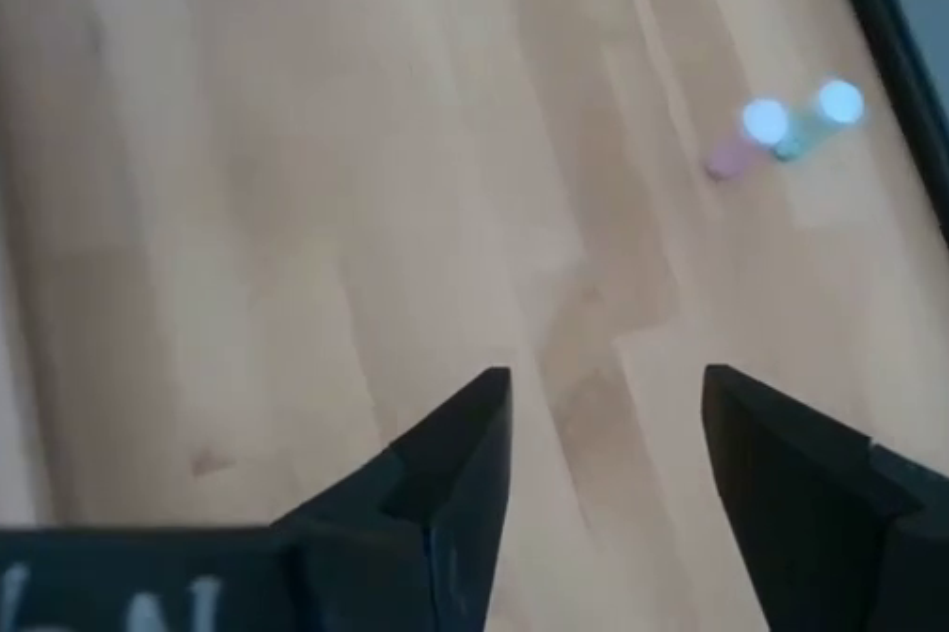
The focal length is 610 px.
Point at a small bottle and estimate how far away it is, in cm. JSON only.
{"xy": [835, 111], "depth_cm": 34.1}
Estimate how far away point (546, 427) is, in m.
0.343
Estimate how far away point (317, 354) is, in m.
0.330
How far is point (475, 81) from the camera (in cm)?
37.6
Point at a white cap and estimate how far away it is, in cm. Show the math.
Location: (763, 115)
Edges: (742, 123), (789, 123)
Size in the image = 789 − 742 = 47 px
True size ≈ 2.7 cm
Depth = focal length × true size / size in the image = 610 × 2.7 / 47 = 35.0 cm
